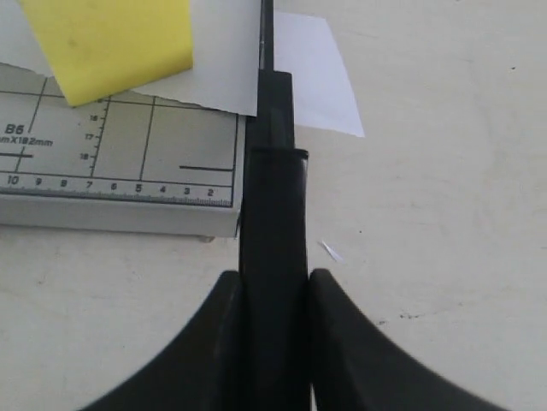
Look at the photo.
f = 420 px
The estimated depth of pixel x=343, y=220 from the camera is 227 mm.
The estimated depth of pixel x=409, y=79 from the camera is 278 mm.
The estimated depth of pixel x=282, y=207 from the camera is 109 mm.
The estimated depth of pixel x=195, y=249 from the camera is 210 mm.
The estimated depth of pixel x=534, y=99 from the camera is 284 mm.
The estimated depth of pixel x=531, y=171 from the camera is 257 mm.
